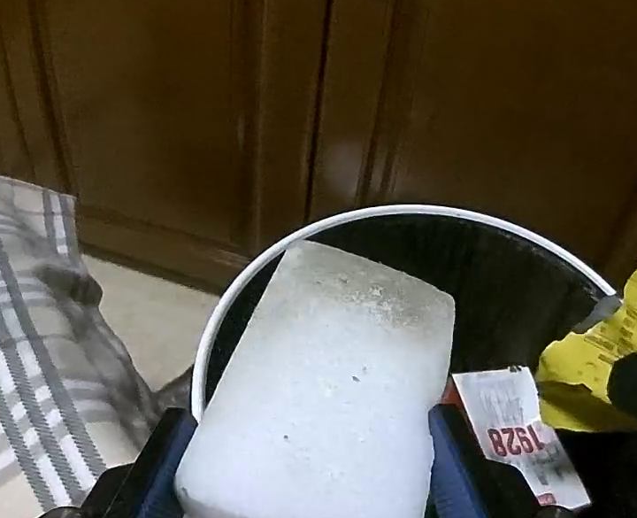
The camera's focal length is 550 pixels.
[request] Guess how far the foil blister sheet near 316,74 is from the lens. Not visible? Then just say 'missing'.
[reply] missing
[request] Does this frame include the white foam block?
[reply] yes
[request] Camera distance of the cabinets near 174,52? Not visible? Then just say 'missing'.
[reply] Somewhere near 22.9 inches.
